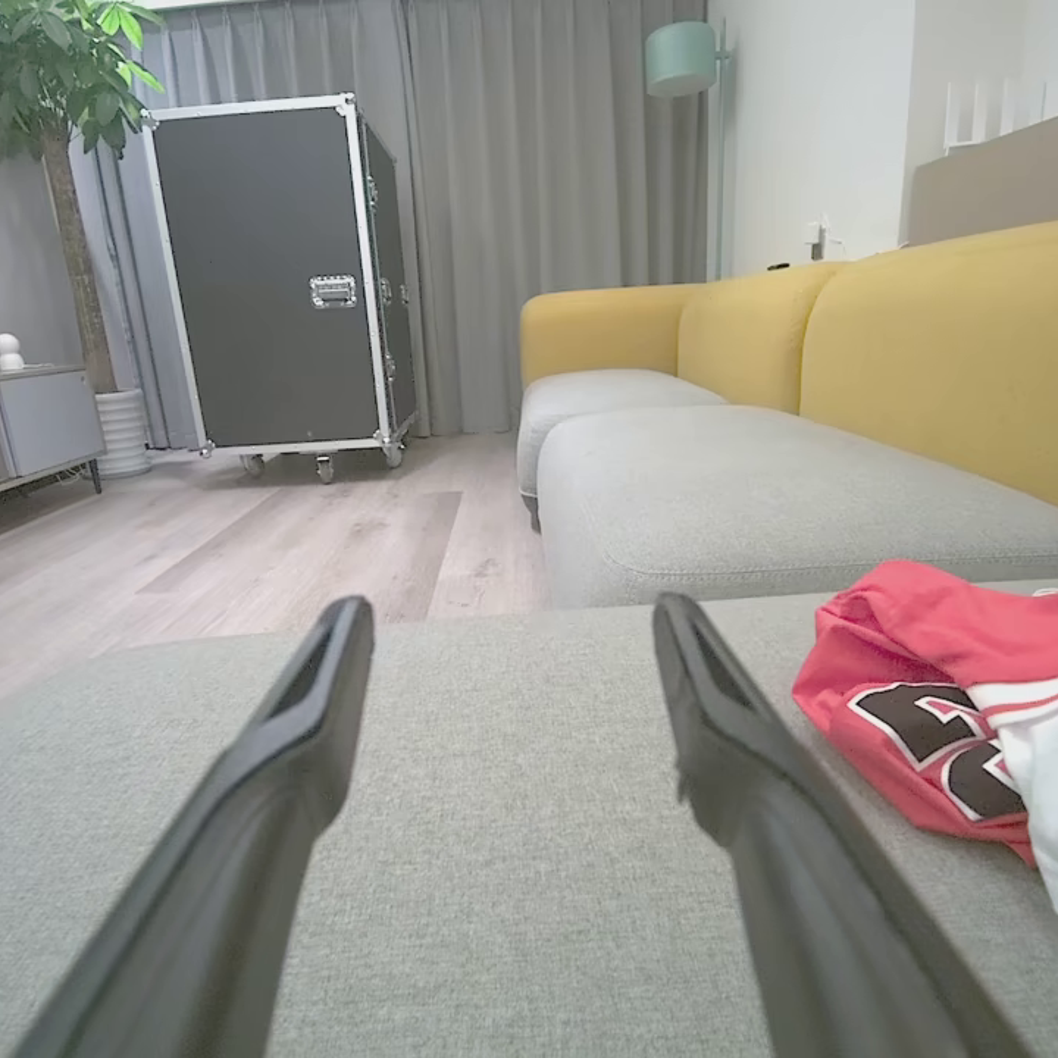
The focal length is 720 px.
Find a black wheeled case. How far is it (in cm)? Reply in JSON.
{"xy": [272, 279], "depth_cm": 254.3}
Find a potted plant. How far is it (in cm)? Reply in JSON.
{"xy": [38, 58], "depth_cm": 253.7}
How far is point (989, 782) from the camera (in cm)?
25.2
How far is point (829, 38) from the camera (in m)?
2.116
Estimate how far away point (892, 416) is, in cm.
128.5
